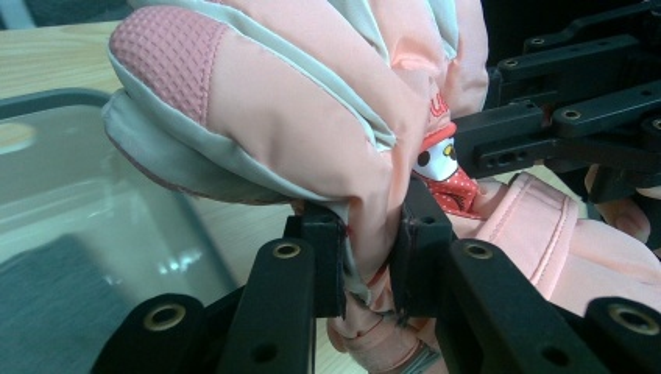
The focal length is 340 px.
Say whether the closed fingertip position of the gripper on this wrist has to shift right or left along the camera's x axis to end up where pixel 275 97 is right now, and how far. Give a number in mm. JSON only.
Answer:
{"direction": "left", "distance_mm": 21}

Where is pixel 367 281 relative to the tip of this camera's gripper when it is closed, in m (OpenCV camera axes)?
(0.001, 0.019, -0.017)

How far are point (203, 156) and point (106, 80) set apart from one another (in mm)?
327

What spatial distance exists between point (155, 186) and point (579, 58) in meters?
0.295

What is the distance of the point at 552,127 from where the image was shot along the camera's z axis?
0.368 ft

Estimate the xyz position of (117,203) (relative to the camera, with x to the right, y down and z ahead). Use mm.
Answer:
(-168, 13, 266)

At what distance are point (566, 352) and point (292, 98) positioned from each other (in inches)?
2.52

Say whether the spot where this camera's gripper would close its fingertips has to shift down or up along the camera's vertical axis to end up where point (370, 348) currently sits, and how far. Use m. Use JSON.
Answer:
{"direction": "down", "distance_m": 0.040}

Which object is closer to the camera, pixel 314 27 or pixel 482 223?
pixel 314 27

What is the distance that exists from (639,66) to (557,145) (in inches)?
2.30

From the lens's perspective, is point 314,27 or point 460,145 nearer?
point 314,27

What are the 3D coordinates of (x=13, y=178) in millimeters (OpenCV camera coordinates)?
(-213, -6, 226)

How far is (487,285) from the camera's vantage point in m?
0.062

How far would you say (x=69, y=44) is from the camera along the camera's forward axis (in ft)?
1.100

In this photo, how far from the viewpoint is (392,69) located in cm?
8.5

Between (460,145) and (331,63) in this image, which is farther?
(460,145)

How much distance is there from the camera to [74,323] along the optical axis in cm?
21.5

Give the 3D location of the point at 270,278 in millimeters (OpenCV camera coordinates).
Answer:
(-12, 17, 65)

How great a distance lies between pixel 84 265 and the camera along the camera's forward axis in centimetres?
23.5

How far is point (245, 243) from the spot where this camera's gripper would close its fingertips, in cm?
19.5

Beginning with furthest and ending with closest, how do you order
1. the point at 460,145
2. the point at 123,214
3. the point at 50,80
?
the point at 50,80, the point at 123,214, the point at 460,145

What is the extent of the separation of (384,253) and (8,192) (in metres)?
0.275

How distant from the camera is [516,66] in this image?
0.138 meters

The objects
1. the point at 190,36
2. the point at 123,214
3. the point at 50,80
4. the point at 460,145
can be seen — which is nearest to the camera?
the point at 190,36

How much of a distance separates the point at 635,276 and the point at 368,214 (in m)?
0.078

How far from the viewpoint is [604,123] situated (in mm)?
102

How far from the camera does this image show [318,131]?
0.075m
